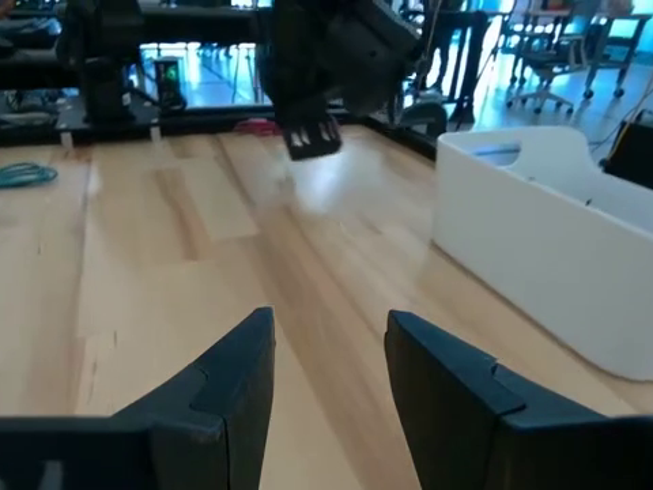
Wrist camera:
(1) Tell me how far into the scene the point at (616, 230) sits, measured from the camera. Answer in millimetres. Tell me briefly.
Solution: In camera coordinates, the point at (616, 230) has a depth of 222 millimetres.
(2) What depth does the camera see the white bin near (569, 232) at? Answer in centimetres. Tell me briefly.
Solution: The estimated depth of the white bin near (569, 232) from the camera is 24.5 centimetres.
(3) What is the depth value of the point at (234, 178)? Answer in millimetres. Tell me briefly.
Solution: The depth of the point at (234, 178) is 470 millimetres.
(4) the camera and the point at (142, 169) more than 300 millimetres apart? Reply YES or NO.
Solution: YES
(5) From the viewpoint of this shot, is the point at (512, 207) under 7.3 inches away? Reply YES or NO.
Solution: NO
